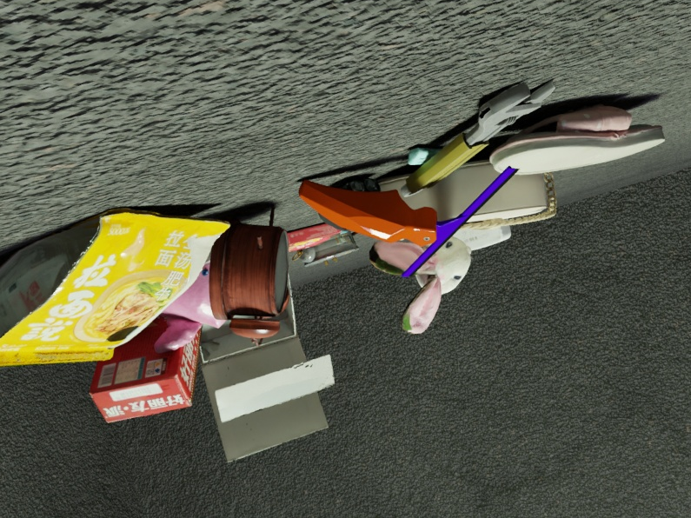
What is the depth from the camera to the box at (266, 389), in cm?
125.7
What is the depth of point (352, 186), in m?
0.927
